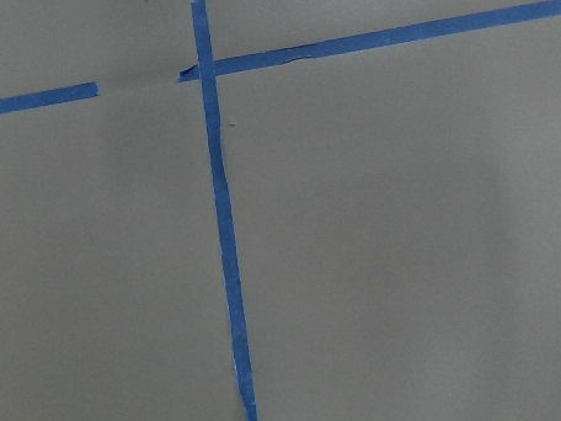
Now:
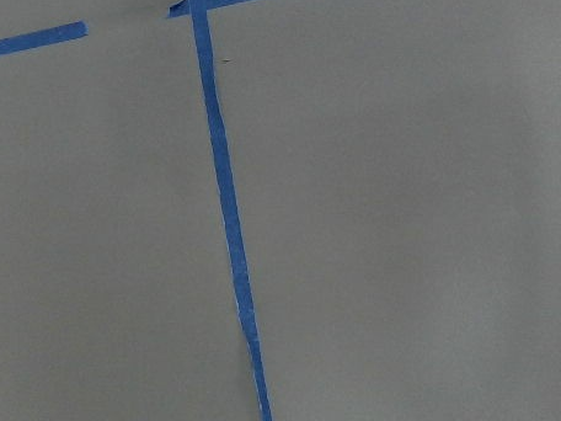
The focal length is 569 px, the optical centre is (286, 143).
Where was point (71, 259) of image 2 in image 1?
[72, 315]
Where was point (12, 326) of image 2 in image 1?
[8, 382]
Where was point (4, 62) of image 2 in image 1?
[16, 118]
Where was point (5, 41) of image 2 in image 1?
[19, 98]
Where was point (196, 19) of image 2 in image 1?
[205, 84]
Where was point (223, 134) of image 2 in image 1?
[227, 196]
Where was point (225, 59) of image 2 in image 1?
[232, 123]
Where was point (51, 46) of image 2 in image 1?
[63, 104]
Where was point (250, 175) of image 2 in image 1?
[252, 237]
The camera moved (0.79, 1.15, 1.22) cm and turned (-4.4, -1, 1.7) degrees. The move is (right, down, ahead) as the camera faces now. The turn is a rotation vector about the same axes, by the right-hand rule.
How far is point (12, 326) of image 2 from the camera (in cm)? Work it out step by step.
Match in image 1: (8, 382)
Lens distortion: small
Without the rotation = (8, 382) rotated by (4.4, 1, -1.7) degrees = (34, 338)
Parallax in x = 34 − 12 = 22 px
Pixels from centre = 34 − 286 = -252 px
Depth = (focal length × move right − pixels from centre × move ahead) ÷ parallax = (569 × 0.79 − (-252) × 1.22) ÷ 22 = (449.51 − (-307.44)) ÷ 22 = 756.95 ÷ 22 = 34.4 cm
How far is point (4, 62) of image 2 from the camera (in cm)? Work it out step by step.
Match in image 1: (16, 118)
Lens distortion: small
Without the rotation = (16, 118) rotated by (4.4, 1, -1.7) degrees = (25, 82)
Parallax in x = 25 − 4 = 21 px
Pixels from centre = 25 − 286 = -261 px
Depth = (focal length × move right − pixels from centre × move ahead) ÷ parallax = (569 × 0.79 − (-261) × 1.22) ÷ 21 = (449.51 − (-318.42)) ÷ 21 = 767.93 ÷ 21 = 36.6 cm
